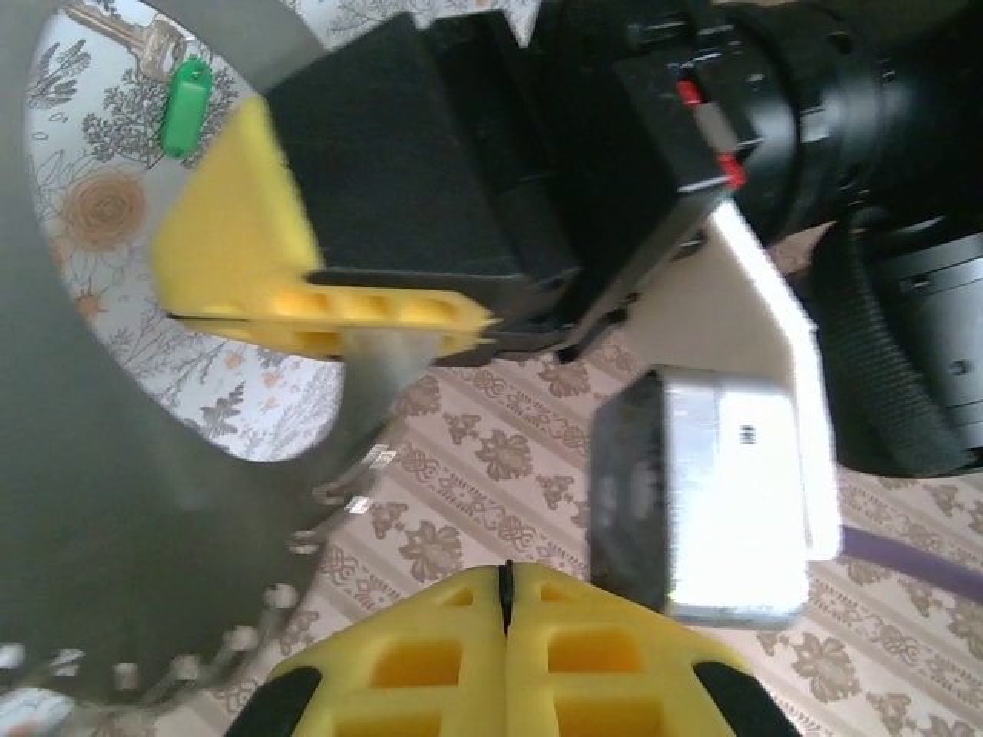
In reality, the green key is 0.018 m wide.
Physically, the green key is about 0.047 m in length.
